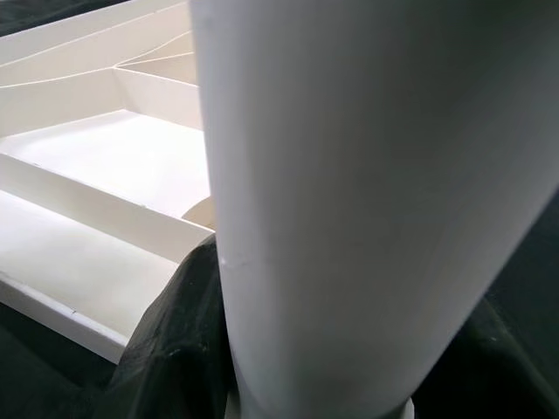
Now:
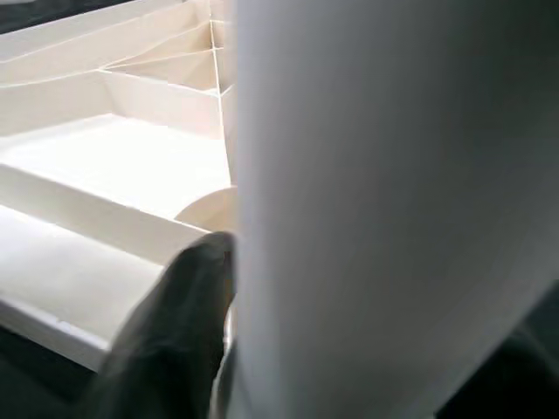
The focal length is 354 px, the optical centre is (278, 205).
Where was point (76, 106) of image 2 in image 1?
[91, 102]
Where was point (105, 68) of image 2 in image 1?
[119, 66]
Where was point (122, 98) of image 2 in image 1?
[136, 95]
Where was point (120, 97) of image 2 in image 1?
[133, 94]
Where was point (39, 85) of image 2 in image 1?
[56, 81]
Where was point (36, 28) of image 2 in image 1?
[54, 23]
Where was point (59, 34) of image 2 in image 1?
[76, 29]
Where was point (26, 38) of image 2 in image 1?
[44, 34]
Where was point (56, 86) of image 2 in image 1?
[72, 83]
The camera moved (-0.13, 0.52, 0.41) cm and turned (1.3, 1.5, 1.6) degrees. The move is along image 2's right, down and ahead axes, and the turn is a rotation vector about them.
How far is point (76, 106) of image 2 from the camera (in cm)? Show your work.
Match in image 1: (91, 102)
Lens distortion: small
Corrected for the turn = (91, 102) rotated by (-1.3, -1.5, -1.6) degrees = (77, 115)
Parallax in y = 115 − 106 = 9 px, too small to triangulate
Estimated depth ≈ 25.0 cm
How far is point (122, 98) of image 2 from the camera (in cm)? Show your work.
Match in image 1: (136, 95)
Lens distortion: small
Corrected for the turn = (136, 95) rotated by (-1.3, -1.5, -1.6) degrees = (123, 107)
Parallax in y = 107 − 98 = 9 px, too small to triangulate
Estimated depth ≈ 25.0 cm
